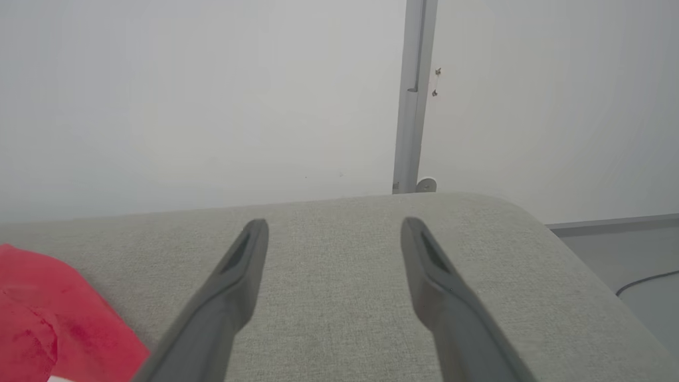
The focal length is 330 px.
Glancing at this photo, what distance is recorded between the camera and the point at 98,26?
1.423 ft

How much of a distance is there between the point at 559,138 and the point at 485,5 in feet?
1.124

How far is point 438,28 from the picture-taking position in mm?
555

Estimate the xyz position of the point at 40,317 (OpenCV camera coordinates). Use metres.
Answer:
(-0.220, 0.094, 0.231)

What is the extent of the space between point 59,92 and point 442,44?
631mm

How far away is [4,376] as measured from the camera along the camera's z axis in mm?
204

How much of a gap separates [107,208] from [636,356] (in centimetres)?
73.5

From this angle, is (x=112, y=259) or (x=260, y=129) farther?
(x=260, y=129)

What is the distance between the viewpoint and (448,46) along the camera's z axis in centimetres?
57.4

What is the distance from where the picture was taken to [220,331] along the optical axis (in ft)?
0.241

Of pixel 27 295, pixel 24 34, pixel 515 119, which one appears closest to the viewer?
pixel 27 295

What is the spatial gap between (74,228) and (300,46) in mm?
407

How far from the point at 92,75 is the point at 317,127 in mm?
358

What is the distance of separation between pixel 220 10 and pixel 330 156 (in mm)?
295

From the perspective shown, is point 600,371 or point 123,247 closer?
point 600,371

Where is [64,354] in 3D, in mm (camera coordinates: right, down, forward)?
(-183, 109, 210)

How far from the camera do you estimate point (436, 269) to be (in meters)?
0.087

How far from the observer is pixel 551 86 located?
64.6cm

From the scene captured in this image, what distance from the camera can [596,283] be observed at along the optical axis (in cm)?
34.0

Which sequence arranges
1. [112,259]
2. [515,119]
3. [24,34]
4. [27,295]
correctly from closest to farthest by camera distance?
[27,295]
[112,259]
[24,34]
[515,119]

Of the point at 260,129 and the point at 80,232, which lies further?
the point at 260,129

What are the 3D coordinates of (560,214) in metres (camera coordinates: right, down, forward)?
(0.546, 0.057, 0.826)

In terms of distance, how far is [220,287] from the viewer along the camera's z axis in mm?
80
